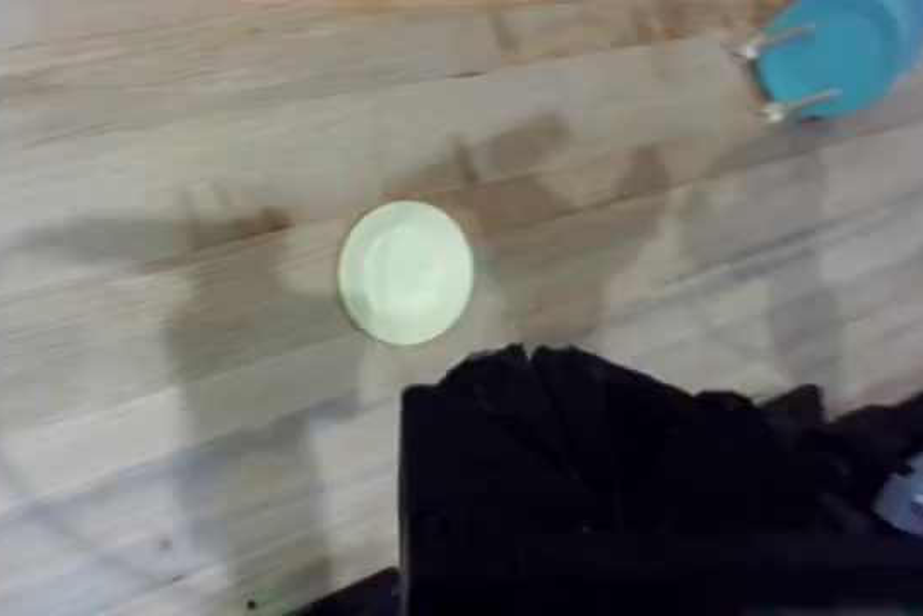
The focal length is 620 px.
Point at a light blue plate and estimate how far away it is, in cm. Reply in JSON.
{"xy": [841, 59], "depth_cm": 56.2}
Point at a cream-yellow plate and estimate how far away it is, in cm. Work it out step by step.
Position in the image: (404, 259)
Opposite edges: (405, 201), (405, 344)
Span in pixels = 344 - 201 = 143 px
Physical span ≈ 11.7 cm
Distance = focal length * physical span / span in pixels = 620 * 11.7 / 143 = 50.7 cm
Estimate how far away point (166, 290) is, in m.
0.45
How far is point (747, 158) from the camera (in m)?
0.63
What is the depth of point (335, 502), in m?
0.50
